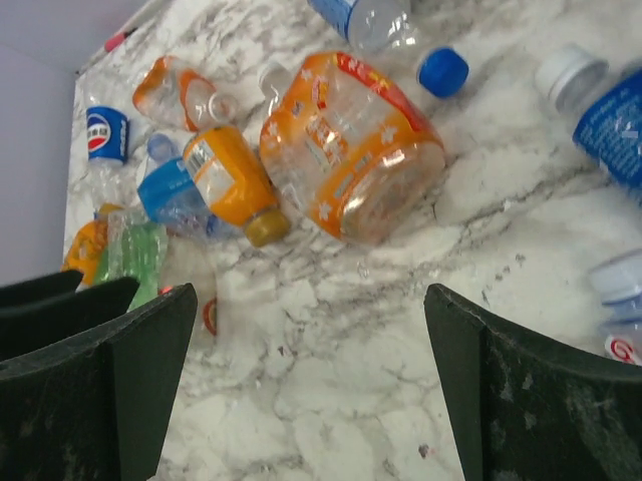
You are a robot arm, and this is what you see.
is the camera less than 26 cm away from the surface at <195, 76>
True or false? false
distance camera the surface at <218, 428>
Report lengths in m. Somewhere near 0.413 m.
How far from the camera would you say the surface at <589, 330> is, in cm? It's about 23.4 cm away.
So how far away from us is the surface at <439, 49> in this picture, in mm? I'd estimate 264 mm.
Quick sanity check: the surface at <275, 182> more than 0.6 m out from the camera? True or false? false
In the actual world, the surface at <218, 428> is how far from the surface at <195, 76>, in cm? Estimated: 37.2 cm.
